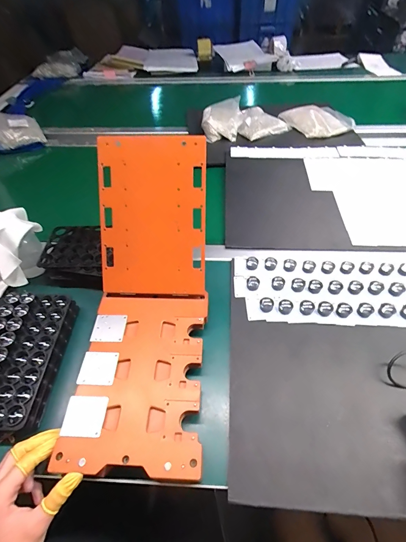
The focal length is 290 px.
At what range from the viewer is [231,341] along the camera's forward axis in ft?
1.46

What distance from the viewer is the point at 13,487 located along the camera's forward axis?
0.988 ft

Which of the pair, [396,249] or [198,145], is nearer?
[198,145]

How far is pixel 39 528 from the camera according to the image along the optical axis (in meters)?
0.29

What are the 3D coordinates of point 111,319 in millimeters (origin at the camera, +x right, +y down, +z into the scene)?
(-140, 74, 435)

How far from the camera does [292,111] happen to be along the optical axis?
873 mm

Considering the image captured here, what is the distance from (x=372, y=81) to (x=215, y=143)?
0.80 m

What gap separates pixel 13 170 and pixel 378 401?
1.06 m

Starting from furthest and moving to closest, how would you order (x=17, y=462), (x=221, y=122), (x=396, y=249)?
(x=221, y=122) → (x=396, y=249) → (x=17, y=462)

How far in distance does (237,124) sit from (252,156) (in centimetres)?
14.6

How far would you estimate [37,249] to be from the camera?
560 mm

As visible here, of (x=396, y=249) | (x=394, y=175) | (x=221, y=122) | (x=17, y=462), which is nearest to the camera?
(x=17, y=462)

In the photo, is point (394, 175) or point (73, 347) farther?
point (394, 175)

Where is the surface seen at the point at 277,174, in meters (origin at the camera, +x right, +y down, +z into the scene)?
(0.183, -0.236, 0.705)

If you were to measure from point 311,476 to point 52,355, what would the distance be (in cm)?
36.9

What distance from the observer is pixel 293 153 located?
0.75 metres

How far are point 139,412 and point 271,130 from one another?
81.1 cm

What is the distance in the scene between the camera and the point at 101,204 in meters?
0.43

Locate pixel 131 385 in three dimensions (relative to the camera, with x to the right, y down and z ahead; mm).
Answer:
(-93, 150, 375)

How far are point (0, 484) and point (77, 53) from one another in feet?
5.37

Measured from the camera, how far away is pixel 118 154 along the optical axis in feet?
1.38

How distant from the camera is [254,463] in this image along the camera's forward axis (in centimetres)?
34.5
